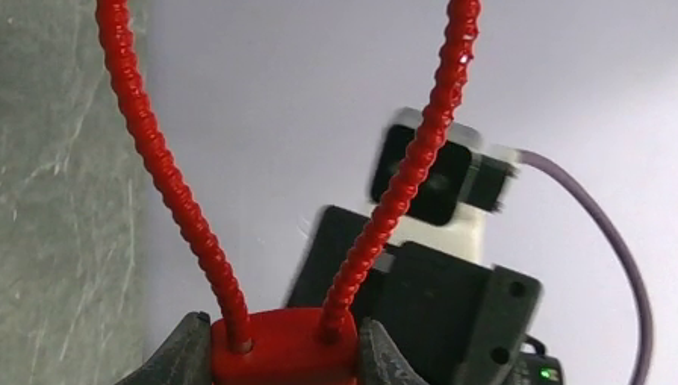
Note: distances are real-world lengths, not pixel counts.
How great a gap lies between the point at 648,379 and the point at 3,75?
760 millimetres

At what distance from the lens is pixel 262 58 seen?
83.2cm

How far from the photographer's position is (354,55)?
81.9 centimetres

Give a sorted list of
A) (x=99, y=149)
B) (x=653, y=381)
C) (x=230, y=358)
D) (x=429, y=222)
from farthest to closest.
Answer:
1. (x=653, y=381)
2. (x=99, y=149)
3. (x=429, y=222)
4. (x=230, y=358)

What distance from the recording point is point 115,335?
2.357 ft

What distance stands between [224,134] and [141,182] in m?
0.123

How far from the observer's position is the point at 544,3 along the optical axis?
79.5cm

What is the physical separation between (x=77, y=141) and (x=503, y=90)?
1.588 ft

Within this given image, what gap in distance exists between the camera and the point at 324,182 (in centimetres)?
82.2

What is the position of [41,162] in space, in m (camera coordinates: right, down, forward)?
(-0.262, -0.026, 0.571)

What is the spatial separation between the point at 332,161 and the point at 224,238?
170mm

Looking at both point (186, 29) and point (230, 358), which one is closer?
point (230, 358)

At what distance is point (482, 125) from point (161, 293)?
0.454 meters

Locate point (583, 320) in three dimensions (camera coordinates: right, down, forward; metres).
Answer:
(0.296, 0.156, 0.788)

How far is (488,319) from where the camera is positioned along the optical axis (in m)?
0.249

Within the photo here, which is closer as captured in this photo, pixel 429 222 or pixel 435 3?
pixel 429 222

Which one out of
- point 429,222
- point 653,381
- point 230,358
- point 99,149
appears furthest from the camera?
point 653,381

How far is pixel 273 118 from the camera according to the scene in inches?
32.66

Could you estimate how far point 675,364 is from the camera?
0.776m

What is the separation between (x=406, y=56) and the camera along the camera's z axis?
81.2 centimetres

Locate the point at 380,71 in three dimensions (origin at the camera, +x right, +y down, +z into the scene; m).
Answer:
(0.050, -0.145, 0.815)

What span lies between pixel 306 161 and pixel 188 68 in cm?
19.2
